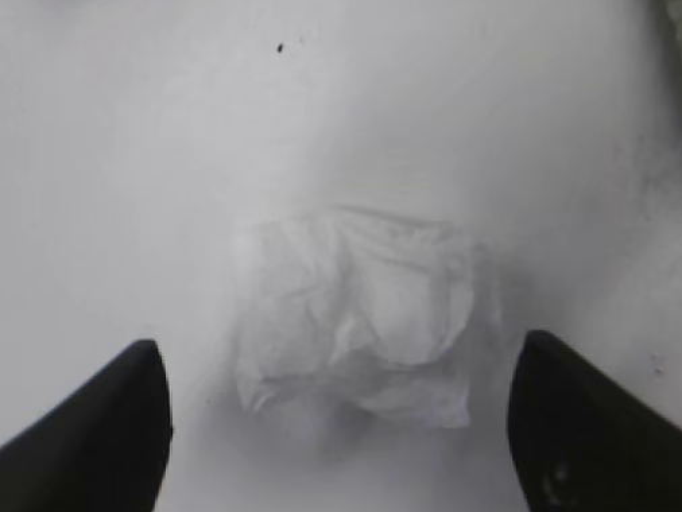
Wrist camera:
The segment joining the wad located at (357, 311) and pixel (351, 27) has a length of 7 centimetres.
The segment joining pixel (252, 235) and pixel (496, 395) has a length of 7 centimetres.
The segment joining pixel (64, 216) and pixel (182, 15) has a length of 6 centimetres.
The scene depth at pixel (496, 395) is 17 centimetres.
The range from the camera to the wad located at (357, 311) is 15 centimetres.
From where the picture was taken, pixel (581, 90) is about 15 centimetres away.
